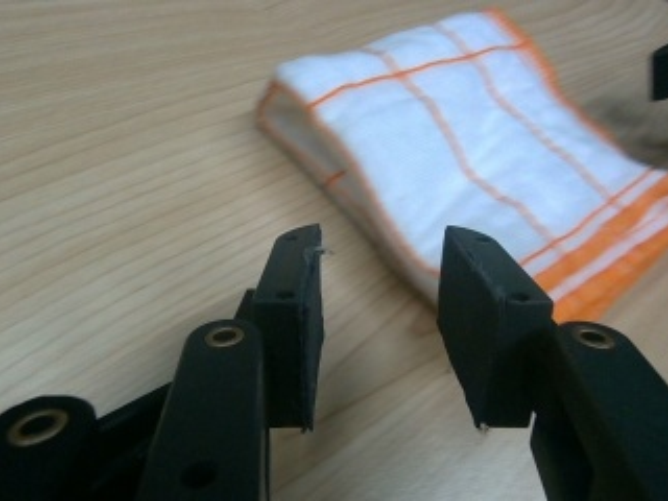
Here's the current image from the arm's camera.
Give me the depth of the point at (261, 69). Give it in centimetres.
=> 20.6 cm
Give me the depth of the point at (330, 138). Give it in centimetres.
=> 15.1 cm
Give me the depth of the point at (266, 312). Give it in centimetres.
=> 7.4 cm
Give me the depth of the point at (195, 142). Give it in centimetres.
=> 17.1 cm
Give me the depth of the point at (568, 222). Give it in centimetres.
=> 15.6 cm
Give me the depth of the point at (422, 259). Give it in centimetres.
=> 13.8 cm
